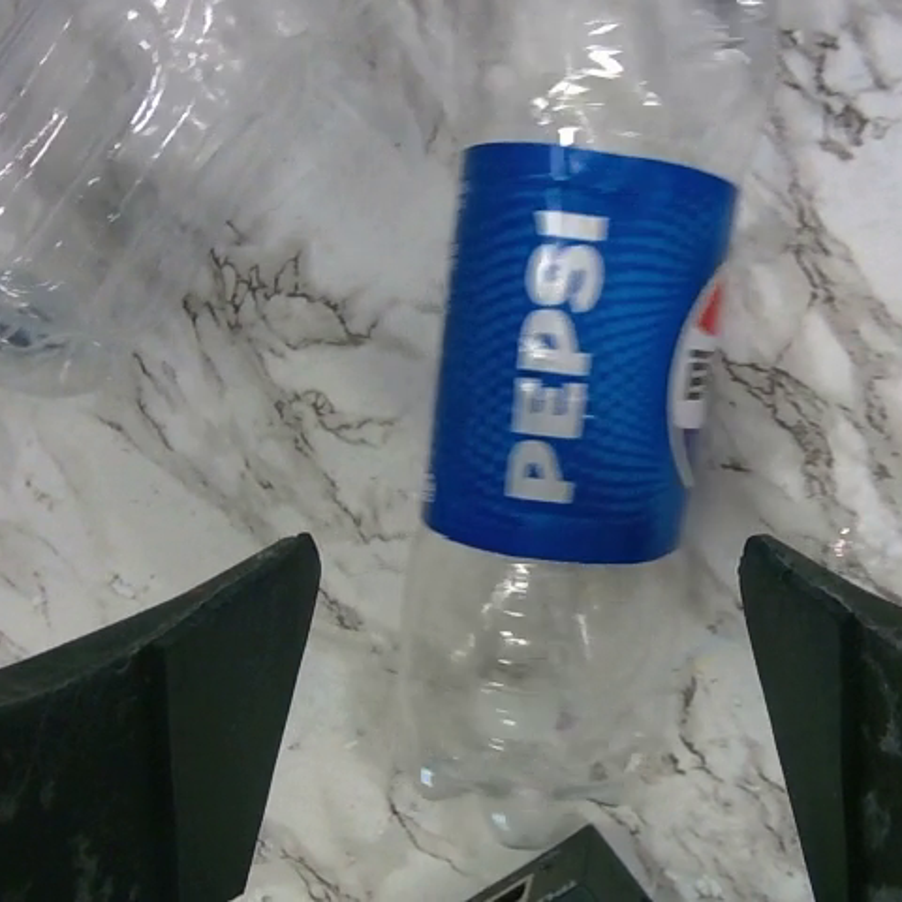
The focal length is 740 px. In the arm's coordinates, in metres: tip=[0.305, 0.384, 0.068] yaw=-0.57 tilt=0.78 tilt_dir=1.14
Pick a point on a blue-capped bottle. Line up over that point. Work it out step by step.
Blue-capped bottle: at (613, 113)
Going straight down, the gripper lands at: (525, 553)
Error right in the image ≈ 0.015 m
Error up in the image ≈ 0.100 m
Image right, in the arm's axes = (cos(yaw), sin(yaw)) = (cos(-0.57), sin(-0.57)) = (0.842, -0.540)
Image up, in the arm's axes = (-sin(yaw), cos(yaw)) = (0.540, 0.842)
Move = error right × image right + error up × image up = 0.015 × (0.842, -0.540) + 0.100 × (0.540, 0.842) = (0.067, 0.076) m
Goal = tip + move = (0.305, 0.384) + (0.067, 0.076) = (0.372, 0.460) m
Length of the move = √(0.067² + 0.076²) = 0.101 m
Lined up before moving (within 0.02 m)? 0.101 ≥ 0.02, so no
